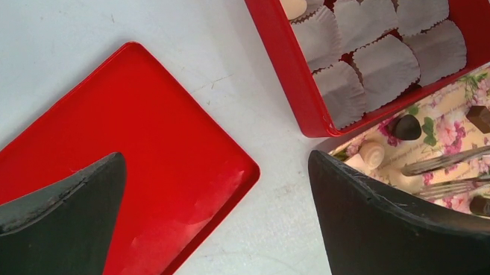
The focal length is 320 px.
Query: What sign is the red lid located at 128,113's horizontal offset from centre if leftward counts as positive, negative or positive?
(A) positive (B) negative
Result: (A)
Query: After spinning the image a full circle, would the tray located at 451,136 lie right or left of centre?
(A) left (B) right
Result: (B)
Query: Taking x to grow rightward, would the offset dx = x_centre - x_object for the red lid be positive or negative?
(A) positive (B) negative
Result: (A)
